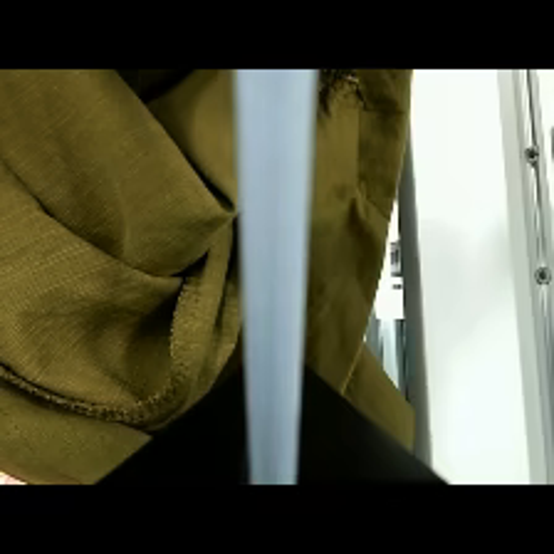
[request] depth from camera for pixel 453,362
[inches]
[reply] around 12.2 inches
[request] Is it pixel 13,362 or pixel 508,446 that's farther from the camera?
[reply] pixel 508,446
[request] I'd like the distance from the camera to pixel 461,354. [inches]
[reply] around 12.3 inches
